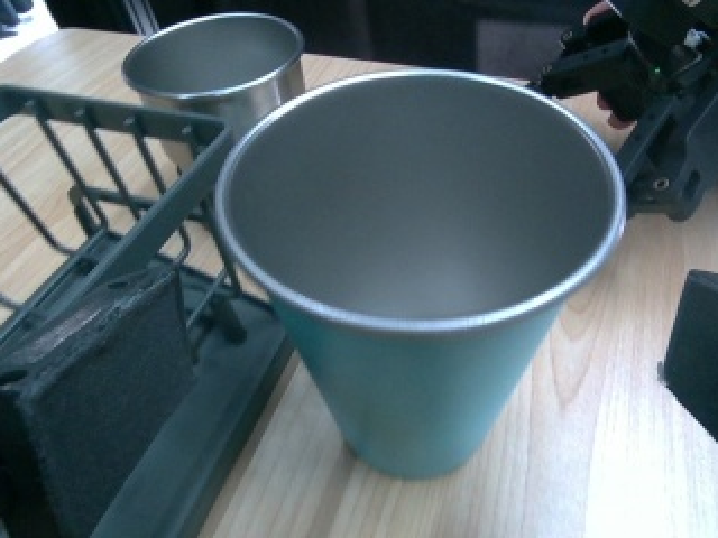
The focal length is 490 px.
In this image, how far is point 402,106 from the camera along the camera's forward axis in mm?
136

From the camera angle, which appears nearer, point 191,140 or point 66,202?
point 191,140

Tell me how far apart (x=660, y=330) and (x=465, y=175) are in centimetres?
12.1

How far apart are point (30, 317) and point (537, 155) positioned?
0.594ft

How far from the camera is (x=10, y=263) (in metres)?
0.258

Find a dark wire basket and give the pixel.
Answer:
[50, 202]

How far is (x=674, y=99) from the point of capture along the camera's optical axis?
0.184m

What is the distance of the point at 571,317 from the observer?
205 mm

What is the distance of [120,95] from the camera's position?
0.368 meters

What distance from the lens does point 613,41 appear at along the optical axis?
22.5 centimetres

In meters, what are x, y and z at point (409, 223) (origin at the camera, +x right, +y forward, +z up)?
(0.017, 0.158, 0.015)

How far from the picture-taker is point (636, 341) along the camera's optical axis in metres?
0.195

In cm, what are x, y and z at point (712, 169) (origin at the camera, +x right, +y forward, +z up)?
(13.7, 18.1, 3.9)

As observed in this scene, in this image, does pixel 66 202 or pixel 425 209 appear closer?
pixel 425 209

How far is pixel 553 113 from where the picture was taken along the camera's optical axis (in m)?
0.115

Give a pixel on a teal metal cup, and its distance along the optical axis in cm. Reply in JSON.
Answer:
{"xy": [422, 279], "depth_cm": 16.8}

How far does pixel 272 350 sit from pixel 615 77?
198 mm

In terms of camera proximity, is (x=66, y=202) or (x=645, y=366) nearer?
(x=645, y=366)

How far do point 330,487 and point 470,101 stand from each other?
0.443 feet
